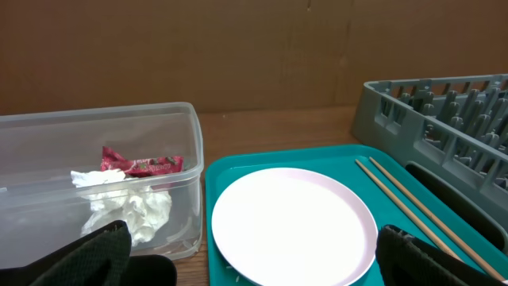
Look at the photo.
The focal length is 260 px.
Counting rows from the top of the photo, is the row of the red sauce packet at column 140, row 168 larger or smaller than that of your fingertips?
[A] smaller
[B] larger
A
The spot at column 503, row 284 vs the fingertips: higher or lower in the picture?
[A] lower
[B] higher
A
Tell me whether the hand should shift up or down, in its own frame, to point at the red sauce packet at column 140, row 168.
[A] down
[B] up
A
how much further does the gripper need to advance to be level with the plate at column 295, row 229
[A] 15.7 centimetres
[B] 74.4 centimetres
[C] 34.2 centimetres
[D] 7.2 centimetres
A
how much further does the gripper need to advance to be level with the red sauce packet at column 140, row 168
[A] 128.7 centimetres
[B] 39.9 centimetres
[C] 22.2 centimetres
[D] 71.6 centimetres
C
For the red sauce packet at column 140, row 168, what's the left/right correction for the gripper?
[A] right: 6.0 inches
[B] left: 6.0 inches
B
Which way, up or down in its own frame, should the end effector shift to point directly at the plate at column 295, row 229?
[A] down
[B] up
A
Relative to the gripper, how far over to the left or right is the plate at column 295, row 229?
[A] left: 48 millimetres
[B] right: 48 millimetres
B
